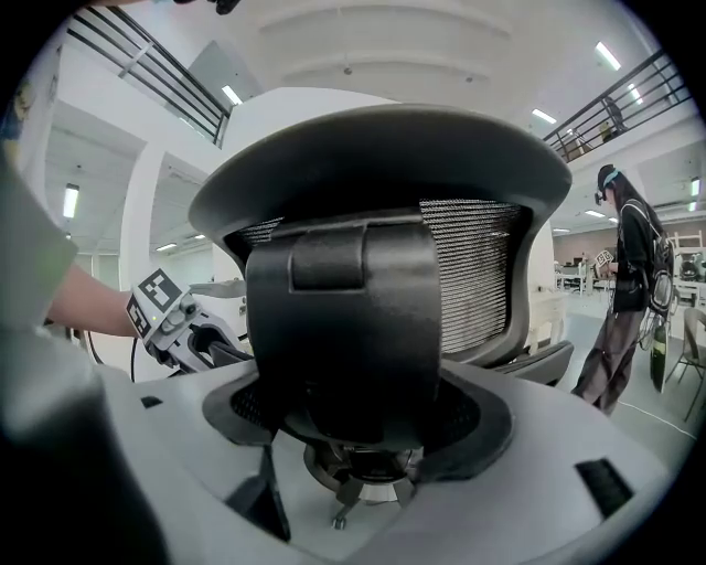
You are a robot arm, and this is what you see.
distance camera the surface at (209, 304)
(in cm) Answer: Estimated at 92.4 cm.
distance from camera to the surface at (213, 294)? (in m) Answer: Around 0.951 m.
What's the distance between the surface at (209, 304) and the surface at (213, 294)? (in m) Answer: Close to 0.075 m.
